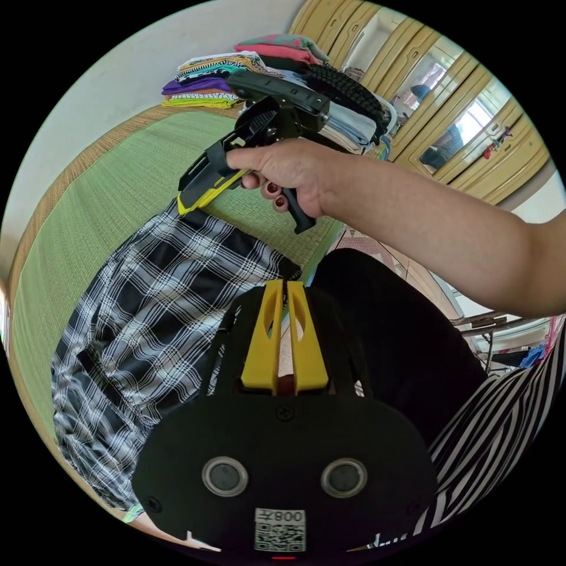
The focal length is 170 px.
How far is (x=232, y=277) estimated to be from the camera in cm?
20.1

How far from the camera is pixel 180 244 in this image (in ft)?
0.67

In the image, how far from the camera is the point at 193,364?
0.517 feet

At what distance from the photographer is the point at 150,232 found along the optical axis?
0.20m

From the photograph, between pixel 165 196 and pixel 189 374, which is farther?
pixel 165 196

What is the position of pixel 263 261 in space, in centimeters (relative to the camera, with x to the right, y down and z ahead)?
(-2.9, -3.6, 21.4)

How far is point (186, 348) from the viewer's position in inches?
6.40

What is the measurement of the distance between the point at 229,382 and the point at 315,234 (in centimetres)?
24.4

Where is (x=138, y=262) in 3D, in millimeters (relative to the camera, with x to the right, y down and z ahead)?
(-211, -37, 181)

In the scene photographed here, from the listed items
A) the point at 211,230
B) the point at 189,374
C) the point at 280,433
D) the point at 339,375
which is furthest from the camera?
the point at 211,230

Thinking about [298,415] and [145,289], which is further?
[145,289]

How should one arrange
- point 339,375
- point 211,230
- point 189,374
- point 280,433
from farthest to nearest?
point 211,230 → point 189,374 → point 339,375 → point 280,433

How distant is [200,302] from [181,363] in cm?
7.6

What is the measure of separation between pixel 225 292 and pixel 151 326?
10.8 centimetres

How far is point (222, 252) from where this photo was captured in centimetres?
21.2

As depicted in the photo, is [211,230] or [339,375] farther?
[211,230]

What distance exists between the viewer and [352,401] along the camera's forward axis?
0.162ft

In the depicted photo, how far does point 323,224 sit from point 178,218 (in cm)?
23.7

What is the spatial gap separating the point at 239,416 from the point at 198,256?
0.685 ft

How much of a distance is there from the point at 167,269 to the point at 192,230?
0.07 meters

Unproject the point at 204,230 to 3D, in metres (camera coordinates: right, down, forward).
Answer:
(-0.120, -0.085, 0.218)

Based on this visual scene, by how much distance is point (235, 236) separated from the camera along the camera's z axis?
8.78 inches

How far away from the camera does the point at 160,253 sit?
19.3cm
